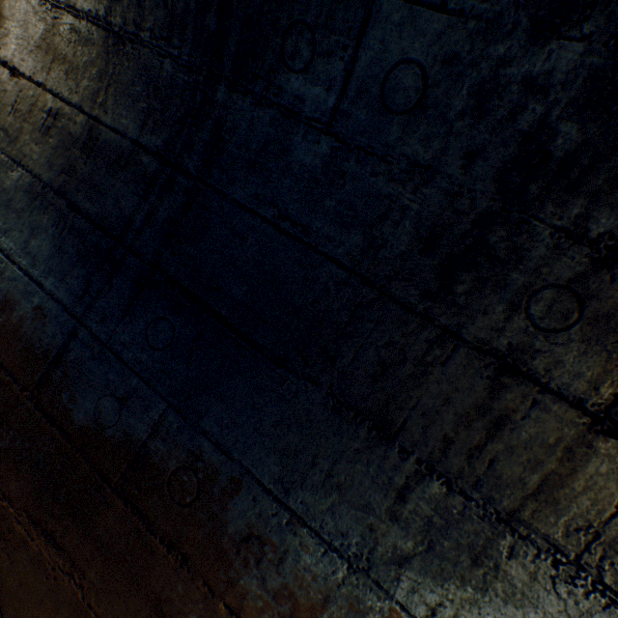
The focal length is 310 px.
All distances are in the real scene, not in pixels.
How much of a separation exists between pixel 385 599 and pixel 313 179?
1.16 m

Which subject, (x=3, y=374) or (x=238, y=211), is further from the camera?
(x=3, y=374)

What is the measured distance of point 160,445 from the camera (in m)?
1.00

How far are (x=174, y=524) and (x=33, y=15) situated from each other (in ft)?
6.92

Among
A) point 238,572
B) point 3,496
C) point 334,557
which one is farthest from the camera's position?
point 3,496

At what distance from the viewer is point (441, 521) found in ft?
2.58

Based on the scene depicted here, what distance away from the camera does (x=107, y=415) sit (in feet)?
3.47

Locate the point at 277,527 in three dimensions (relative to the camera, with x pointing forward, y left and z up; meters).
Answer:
(0.88, 0.09, -0.62)

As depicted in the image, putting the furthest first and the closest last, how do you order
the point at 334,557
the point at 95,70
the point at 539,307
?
the point at 95,70 > the point at 334,557 > the point at 539,307

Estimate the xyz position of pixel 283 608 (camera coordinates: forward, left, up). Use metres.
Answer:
(0.85, 0.07, -0.82)

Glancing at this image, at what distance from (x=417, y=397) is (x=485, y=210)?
0.51 m

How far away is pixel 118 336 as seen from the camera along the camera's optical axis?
109 cm

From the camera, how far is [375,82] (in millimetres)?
815

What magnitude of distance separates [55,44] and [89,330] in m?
1.23

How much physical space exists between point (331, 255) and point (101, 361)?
888 mm

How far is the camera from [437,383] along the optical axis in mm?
824

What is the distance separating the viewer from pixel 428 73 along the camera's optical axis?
750mm

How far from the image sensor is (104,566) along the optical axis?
3.24 feet

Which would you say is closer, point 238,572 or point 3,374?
point 238,572

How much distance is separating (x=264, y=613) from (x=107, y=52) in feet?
6.49

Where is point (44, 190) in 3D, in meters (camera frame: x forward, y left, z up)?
(1.27, 1.09, 0.49)

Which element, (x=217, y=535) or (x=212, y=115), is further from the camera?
(x=212, y=115)

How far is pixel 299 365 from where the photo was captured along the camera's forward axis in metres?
0.93
